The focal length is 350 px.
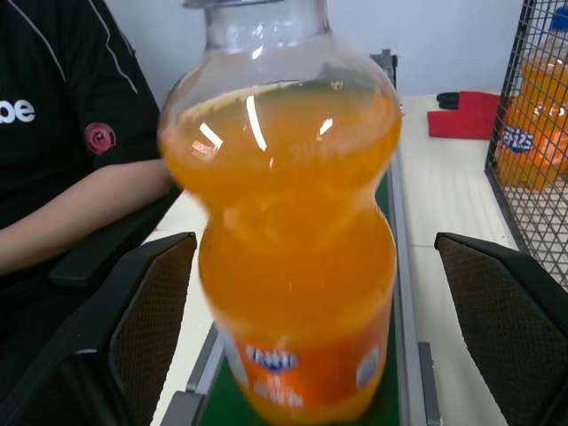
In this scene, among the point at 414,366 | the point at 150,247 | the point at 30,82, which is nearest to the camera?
the point at 150,247

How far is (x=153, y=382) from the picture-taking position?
7.1 centimetres

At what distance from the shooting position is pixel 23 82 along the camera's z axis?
487 mm

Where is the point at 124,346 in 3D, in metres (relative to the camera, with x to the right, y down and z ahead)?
(-0.027, 0.023, 0.060)

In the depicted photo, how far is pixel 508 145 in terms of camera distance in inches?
13.12

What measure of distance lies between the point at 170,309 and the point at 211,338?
10.0cm

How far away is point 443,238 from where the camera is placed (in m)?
0.100

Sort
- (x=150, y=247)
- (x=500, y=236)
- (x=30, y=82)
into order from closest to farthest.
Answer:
(x=150, y=247), (x=500, y=236), (x=30, y=82)

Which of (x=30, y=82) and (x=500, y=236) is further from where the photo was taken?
(x=30, y=82)

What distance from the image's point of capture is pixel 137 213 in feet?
1.766

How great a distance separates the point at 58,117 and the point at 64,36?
0.115 metres

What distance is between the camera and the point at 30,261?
0.486 metres

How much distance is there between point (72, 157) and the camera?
1.831ft

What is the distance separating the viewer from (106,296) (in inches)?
2.54

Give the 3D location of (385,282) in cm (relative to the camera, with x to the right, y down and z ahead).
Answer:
(2.9, 2.0, 9.9)

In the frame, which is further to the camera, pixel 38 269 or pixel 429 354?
pixel 38 269

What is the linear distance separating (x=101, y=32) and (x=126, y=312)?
0.583 meters

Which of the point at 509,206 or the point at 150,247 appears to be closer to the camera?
the point at 150,247

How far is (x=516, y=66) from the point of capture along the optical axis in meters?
0.308

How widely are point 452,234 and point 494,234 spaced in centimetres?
25.2

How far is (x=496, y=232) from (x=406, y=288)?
17.9cm

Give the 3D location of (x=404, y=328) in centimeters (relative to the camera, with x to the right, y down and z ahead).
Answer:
(5.6, 5.4, 16.3)

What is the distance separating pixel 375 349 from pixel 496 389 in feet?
0.146
